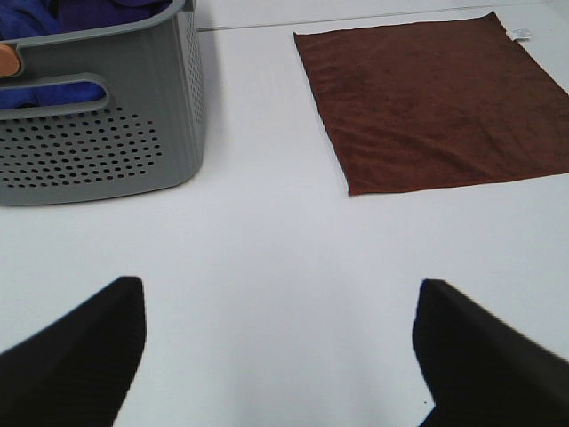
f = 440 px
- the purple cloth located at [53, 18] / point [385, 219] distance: 42.5 cm
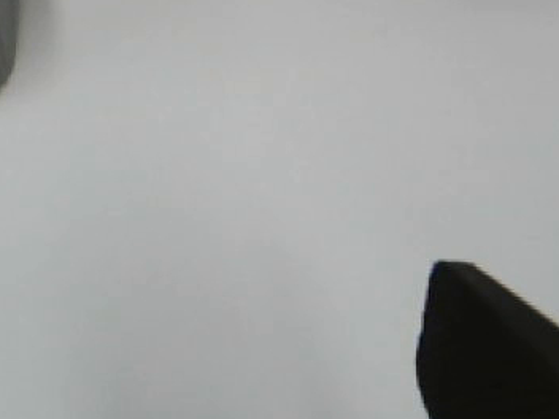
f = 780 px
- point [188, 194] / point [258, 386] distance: 11.1 cm
